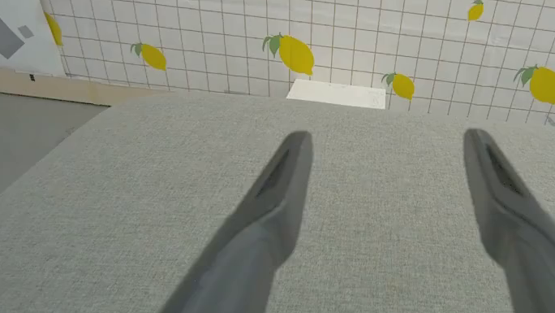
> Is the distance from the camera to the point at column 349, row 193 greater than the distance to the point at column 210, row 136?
No.
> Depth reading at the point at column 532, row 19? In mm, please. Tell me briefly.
Approximately 733 mm.
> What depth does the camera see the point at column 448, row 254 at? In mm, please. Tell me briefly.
249 mm.
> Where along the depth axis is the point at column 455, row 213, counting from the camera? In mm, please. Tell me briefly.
About 276 mm.
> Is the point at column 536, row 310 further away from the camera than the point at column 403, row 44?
No.
